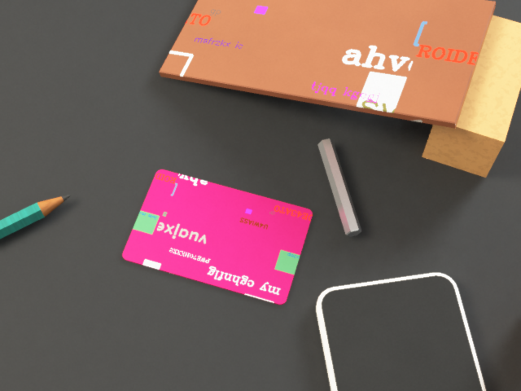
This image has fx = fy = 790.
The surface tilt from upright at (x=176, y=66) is 76°.
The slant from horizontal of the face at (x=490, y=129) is 0°.
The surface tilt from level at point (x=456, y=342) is 0°.
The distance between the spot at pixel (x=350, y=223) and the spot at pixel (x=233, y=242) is 6 cm.
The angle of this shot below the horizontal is 63°.
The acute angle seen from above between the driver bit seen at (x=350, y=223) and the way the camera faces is 12°.
